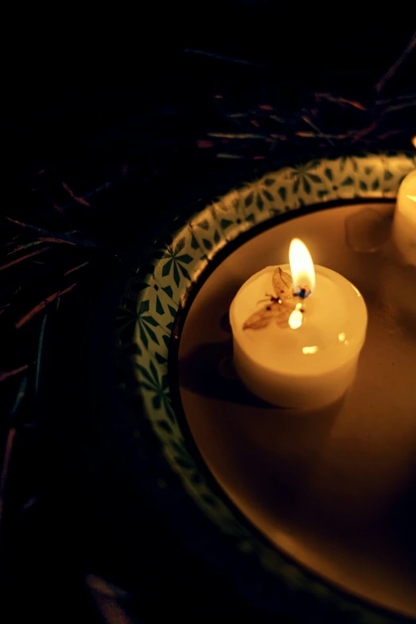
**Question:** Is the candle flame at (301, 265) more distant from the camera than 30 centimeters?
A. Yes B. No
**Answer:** B

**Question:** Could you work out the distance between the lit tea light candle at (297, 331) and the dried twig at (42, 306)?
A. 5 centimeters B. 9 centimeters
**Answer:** B

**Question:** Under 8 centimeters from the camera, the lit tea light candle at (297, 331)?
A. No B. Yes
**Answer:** A

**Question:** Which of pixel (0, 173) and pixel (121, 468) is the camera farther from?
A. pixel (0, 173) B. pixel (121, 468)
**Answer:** A

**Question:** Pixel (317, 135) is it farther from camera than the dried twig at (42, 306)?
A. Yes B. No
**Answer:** A

